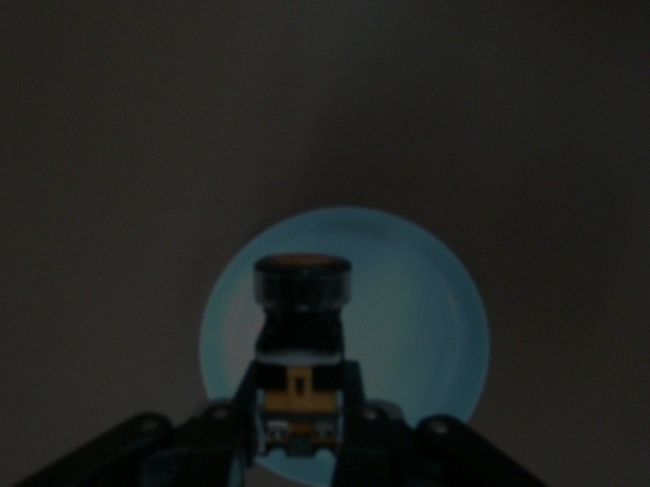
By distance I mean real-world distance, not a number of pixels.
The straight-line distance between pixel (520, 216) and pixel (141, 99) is 26 cm.
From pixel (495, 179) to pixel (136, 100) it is 24 cm.
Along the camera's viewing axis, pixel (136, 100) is 25 cm out.
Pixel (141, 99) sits 25 cm from the camera.
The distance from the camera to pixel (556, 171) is 26 cm.
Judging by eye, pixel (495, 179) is 26 cm from the camera.
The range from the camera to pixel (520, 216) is 26 cm.
